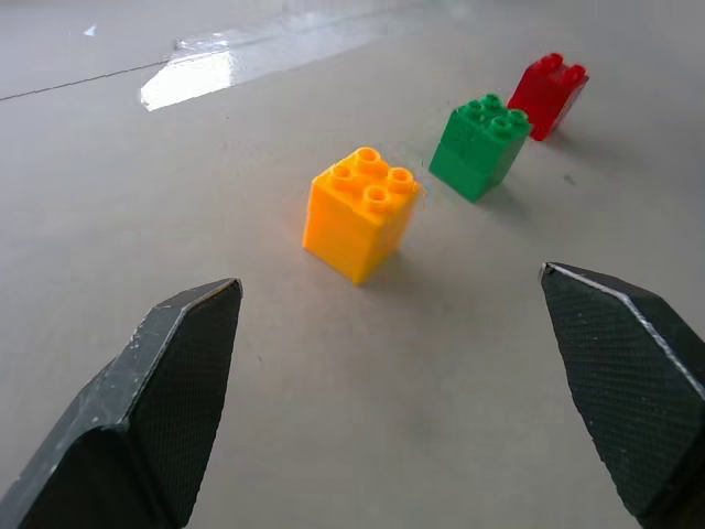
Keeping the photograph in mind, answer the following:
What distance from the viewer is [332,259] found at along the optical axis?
0.178m

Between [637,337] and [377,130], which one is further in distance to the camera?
[377,130]

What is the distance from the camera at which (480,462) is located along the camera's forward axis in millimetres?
139

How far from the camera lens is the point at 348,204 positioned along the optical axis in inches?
6.21

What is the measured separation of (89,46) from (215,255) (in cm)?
18.1

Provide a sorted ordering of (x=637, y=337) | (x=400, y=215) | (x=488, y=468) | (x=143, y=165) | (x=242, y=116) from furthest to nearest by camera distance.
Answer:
1. (x=242, y=116)
2. (x=143, y=165)
3. (x=400, y=215)
4. (x=488, y=468)
5. (x=637, y=337)

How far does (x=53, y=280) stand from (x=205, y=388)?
11.1 centimetres

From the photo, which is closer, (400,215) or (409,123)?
(400,215)

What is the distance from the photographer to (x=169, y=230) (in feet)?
0.578

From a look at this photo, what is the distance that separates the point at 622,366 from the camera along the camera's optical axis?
0.073 m

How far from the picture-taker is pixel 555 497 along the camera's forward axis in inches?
5.18

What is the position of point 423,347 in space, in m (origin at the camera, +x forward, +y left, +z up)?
(0.164, -0.027, -0.031)

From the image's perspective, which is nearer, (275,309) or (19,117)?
(275,309)

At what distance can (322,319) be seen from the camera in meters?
0.164

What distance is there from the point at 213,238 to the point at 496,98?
15.3cm

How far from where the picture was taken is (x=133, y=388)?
0.060 m

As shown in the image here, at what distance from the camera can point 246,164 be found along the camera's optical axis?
0.211 metres

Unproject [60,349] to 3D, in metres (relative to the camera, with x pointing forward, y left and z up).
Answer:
(0.138, 0.094, -0.027)

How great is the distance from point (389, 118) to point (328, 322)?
14.9cm

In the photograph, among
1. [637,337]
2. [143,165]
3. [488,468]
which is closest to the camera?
[637,337]

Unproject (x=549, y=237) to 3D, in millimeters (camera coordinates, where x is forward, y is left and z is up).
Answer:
(217, -99, 14)

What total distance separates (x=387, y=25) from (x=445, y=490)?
0.337 meters

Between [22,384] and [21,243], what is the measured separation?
0.059 m
